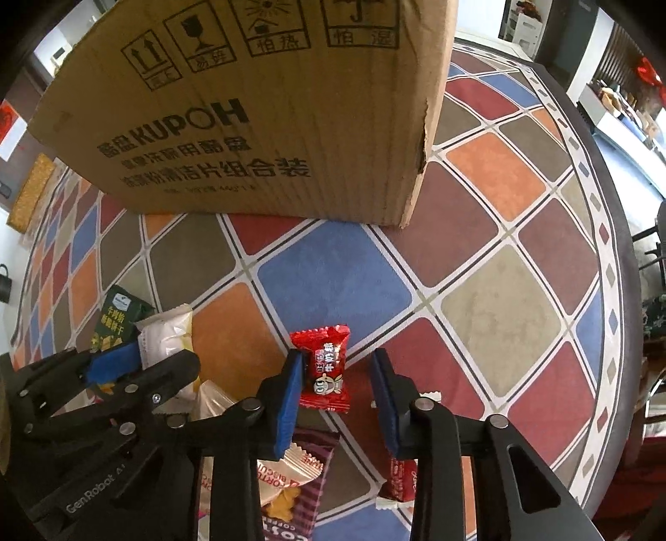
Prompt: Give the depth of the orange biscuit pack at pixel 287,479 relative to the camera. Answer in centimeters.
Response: About 8.8 centimeters from the camera.

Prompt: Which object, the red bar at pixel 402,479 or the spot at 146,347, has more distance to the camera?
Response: The spot at 146,347 is further away.

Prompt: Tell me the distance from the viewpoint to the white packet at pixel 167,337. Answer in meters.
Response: 0.118 meters, roughly.

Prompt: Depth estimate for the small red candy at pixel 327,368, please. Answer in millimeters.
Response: I'd estimate 112 millimeters.

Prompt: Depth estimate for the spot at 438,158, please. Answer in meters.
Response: 0.153 meters from the camera.

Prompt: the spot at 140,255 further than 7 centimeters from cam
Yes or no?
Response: yes

